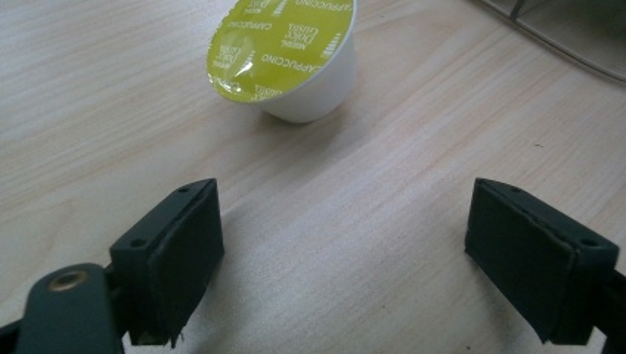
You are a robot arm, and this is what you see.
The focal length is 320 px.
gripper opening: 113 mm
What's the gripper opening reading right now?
The gripper opening reads 113 mm.
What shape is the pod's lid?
Round, a flat disc.
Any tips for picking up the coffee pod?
Grip the sides gently, don't puncture the lid.
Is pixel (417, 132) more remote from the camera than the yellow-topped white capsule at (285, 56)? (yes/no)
yes
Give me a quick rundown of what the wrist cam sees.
A coffee capsule with a printed yellow-green lid sits on a pale wood-grain surface, near the top of the view. Two black gripper fingers come in from the lower left and right with nothing between them. Part of a greyish object with a metal-looking edge shows in the top right corner.
